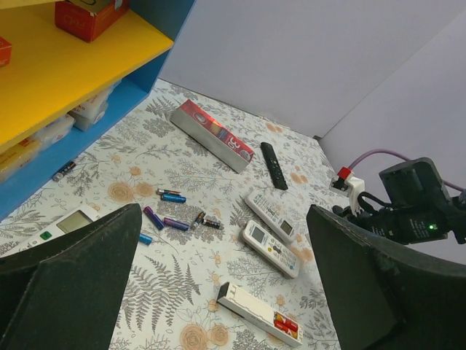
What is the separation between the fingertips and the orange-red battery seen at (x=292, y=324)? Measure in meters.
0.380 meters
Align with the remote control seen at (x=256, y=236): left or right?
right
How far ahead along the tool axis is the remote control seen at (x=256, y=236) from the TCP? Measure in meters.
0.171 meters
